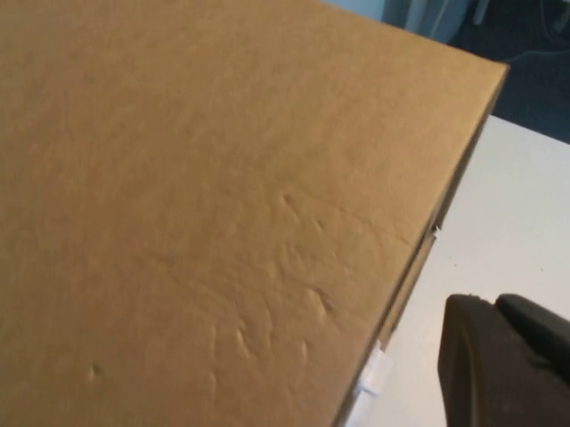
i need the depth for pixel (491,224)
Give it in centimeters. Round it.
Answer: about 29 cm
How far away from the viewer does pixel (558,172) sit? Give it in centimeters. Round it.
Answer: about 31 cm
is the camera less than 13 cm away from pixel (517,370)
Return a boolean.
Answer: true
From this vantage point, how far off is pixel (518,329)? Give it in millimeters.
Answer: about 99 mm
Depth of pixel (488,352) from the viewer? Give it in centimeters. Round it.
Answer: about 9 cm
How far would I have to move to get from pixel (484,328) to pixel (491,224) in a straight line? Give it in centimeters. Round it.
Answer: about 20 cm
